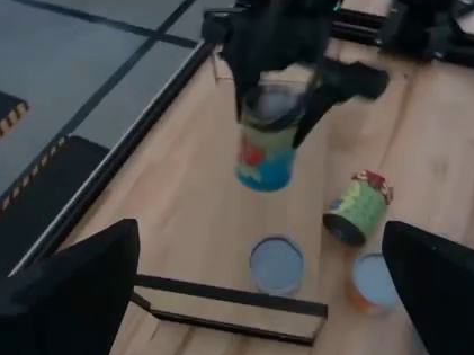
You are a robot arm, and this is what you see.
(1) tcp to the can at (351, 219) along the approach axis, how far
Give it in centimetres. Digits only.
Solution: 32.6
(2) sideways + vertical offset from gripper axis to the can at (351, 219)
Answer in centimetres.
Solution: right 13.8, then down 15.5
